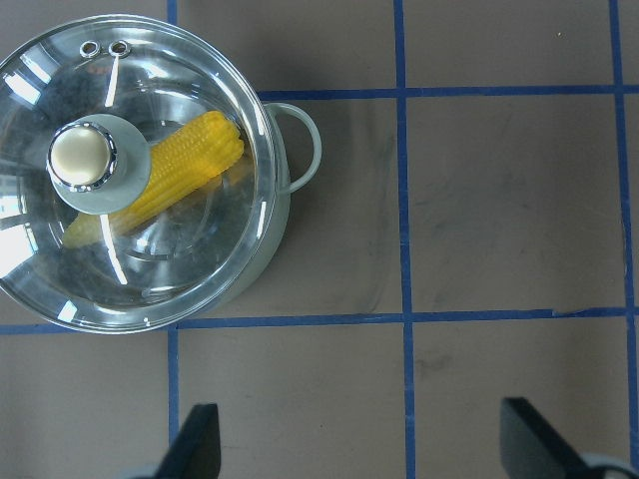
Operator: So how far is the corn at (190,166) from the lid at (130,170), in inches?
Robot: My estimate is 3.3 inches.
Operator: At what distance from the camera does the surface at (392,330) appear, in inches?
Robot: The depth is 18.9 inches.
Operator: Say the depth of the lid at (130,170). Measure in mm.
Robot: Around 310 millimeters.
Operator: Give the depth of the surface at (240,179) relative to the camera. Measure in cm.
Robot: Depth: 42.0 centimeters.
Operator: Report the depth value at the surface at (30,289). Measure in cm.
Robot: Around 34.4 centimeters.
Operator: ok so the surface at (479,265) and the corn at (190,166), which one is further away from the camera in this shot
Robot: The surface at (479,265) is the more distant one.
